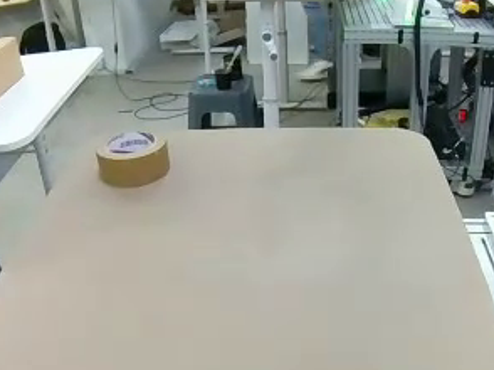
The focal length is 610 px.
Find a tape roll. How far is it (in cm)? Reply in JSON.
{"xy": [131, 160], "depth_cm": 87.0}
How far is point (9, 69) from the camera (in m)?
1.367
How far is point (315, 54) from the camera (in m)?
3.596
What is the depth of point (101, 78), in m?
3.941
